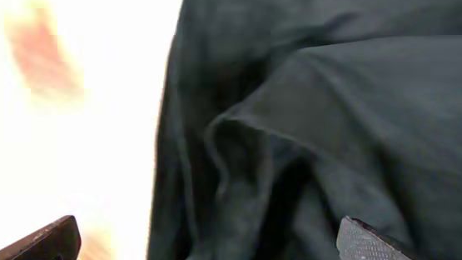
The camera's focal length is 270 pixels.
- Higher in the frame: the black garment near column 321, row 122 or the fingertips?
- The black garment near column 321, row 122 is higher in the frame.
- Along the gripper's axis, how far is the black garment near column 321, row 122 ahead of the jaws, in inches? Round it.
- I'd say 4in.
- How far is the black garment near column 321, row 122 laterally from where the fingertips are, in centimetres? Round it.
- Something like 8cm right.
